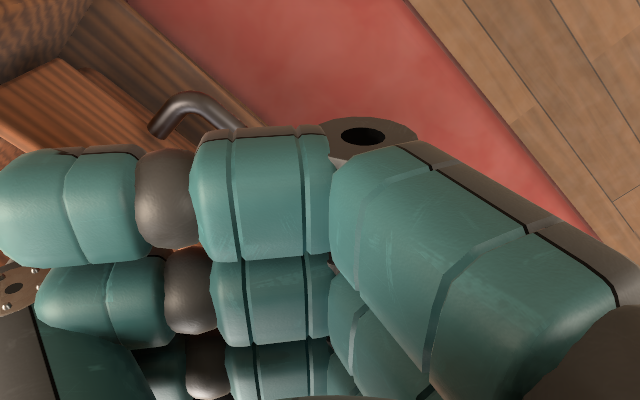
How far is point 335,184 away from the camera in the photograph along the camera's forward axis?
0.079 metres

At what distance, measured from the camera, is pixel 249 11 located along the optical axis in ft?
0.842

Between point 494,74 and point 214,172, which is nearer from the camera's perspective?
point 214,172

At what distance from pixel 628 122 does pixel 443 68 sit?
1113 mm

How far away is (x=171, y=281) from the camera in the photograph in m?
0.098

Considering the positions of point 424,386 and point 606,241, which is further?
point 606,241

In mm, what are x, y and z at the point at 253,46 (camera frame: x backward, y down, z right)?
(-268, -100, -43)

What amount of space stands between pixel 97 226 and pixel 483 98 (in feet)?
1.047

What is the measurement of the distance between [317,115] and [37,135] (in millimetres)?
172

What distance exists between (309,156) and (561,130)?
1230 mm

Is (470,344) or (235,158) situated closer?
(470,344)

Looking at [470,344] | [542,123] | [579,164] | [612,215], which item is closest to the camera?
[470,344]

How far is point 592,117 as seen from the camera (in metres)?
1.092

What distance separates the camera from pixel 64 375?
3.31 inches

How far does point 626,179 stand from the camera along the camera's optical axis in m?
1.199

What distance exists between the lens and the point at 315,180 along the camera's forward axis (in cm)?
8.2

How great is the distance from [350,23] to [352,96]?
48 millimetres

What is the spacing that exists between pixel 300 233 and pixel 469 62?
1.049 m

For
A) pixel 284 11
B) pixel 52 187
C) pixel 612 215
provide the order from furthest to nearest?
1. pixel 612 215
2. pixel 284 11
3. pixel 52 187

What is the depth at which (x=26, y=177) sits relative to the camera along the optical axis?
0.258 feet

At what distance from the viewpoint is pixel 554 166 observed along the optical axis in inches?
46.05

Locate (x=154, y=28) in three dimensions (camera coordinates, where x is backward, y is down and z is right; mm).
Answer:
(-256, -107, -103)

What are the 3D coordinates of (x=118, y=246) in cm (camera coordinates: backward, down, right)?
(-8.4, 1.0, -4.1)
